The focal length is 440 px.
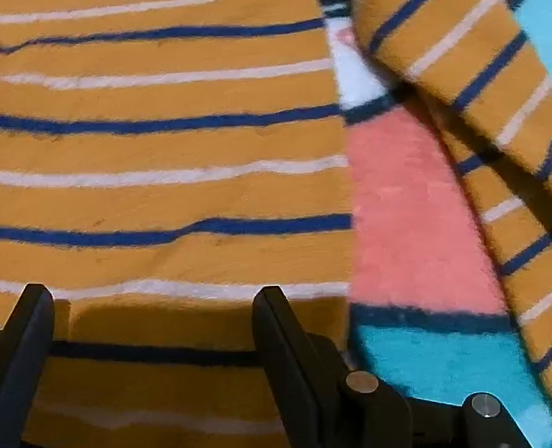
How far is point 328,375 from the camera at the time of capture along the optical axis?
86 mm

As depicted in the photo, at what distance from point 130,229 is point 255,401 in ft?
0.23

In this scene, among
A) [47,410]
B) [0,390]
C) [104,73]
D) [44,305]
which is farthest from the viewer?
[104,73]

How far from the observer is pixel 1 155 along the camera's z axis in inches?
5.46

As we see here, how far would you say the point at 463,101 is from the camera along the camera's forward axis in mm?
159

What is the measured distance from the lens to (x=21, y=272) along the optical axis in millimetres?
131

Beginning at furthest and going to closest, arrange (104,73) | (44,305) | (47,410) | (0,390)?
1. (104,73)
2. (47,410)
3. (44,305)
4. (0,390)

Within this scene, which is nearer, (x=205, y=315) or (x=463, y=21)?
(x=205, y=315)

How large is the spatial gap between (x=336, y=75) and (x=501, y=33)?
3.09 inches

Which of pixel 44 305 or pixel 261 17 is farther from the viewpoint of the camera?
pixel 261 17

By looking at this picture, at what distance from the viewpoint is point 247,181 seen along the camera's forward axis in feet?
0.51

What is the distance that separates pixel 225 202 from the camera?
152 mm

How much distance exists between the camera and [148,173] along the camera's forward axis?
15.0 cm

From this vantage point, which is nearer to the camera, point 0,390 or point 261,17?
point 0,390

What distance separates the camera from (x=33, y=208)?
0.14m

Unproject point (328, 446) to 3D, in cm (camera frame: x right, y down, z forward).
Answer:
(1.2, 3.9, 7.2)

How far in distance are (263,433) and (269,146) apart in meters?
0.10

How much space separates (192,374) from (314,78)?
0.12 metres

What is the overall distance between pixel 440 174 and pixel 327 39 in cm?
7.3

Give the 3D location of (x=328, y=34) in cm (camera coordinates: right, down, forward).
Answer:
(2.7, -8.2, 18.5)

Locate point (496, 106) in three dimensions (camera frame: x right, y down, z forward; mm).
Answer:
(91, -43, 158)

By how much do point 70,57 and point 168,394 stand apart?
5.25 inches

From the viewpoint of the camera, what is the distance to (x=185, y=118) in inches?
6.23
